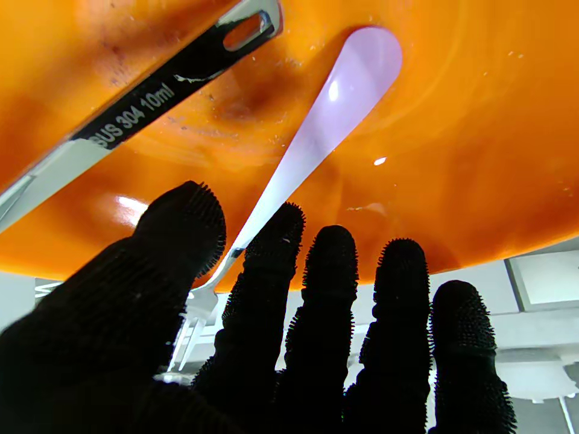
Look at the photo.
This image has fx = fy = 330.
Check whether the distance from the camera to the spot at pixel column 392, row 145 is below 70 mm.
No.

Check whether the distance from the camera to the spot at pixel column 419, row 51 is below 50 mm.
No.

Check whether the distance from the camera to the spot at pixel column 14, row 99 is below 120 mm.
Yes.

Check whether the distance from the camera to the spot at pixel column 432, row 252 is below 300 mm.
Yes.

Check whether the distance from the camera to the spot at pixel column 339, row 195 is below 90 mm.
No.

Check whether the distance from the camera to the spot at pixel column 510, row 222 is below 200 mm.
Yes.

